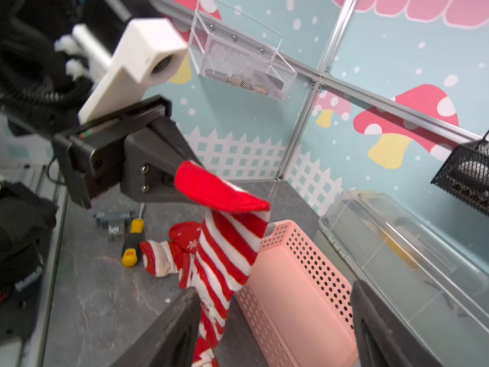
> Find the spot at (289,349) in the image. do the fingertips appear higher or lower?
In the image, the fingertips appear higher than the spot at (289,349).
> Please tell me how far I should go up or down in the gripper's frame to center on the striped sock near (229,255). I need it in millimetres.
In the gripper frame, the vertical correction needed to align with the striped sock near (229,255) is 35 millimetres down.
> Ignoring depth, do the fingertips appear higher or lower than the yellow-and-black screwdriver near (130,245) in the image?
The fingertips are lower in the image.
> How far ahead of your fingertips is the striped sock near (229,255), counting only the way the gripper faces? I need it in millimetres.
64 millimetres ahead.
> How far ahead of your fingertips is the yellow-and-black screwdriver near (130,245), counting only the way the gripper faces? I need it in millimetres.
The yellow-and-black screwdriver near (130,245): 253 millimetres.
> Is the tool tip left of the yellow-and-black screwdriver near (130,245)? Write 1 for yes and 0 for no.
0
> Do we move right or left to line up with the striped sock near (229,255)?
It's left for the striped sock near (229,255).
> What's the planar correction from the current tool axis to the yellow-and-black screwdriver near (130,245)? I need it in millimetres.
You'd move 277 millimetres to the left and 197 millimetres down.
